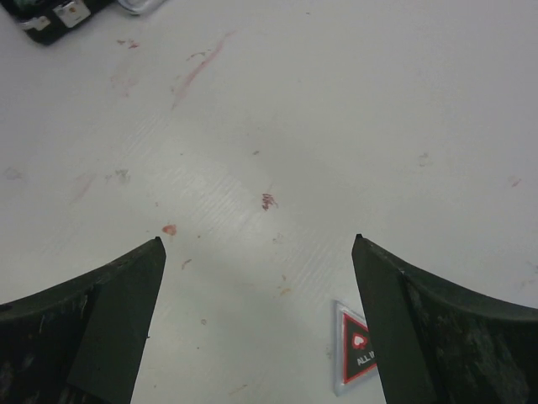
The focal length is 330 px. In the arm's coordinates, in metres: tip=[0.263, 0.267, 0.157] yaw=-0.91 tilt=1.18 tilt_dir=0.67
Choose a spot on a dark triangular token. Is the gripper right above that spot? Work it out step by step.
Dark triangular token: at (353, 349)
Spot straight below the gripper: (269, 276)
Gap right in the image ≈ 0.066 m
Gap up in the image ≈ -0.058 m
Image right, in the arm's axes = (cos(yaw), sin(yaw)) = (cos(-0.91), sin(-0.91)) = (0.614, -0.790)
Image up, in the arm's axes = (-sin(yaw), cos(yaw)) = (0.790, 0.614)
Move = gap right × image right + gap up × image up = 0.066 × (0.614, -0.790) + (-0.058) × (0.790, 0.614) = (-0.005, -0.088) m
Goal = tip + move = (0.263, 0.267) + (-0.005, -0.088) = (0.258, 0.179) m
Distance to move = √((-0.005)² + (-0.088)²) = 0.088 m
Lined up (within 0.02 m)? 0.088 ≥ 0.02, so no
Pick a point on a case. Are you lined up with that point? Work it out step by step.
Case: at (50, 17)
Spot straight below the gripper: (269, 276)
Gap right in the image ≈ -0.219 m
Gap up in the image ≈ 0.256 m
Image right, in the arm's axes = (cos(yaw), sin(yaw)) = (cos(-0.91), sin(-0.91)) = (0.614, -0.790)
Image up, in the arm's axes = (-sin(yaw), cos(yaw)) = (0.790, 0.614)
Move = gap right × image right + gap up × image up = -0.219 × (0.614, -0.790) + 0.256 × (0.790, 0.614) = (0.068, 0.330) m
Goal = tip + move = (0.263, 0.267) + (0.068, 0.330) = (0.331, 0.597) m
Distance to move = √(0.068² + 0.330²) = 0.337 m
Lined up (within 0.02 m)? 0.337 ≥ 0.02, so no
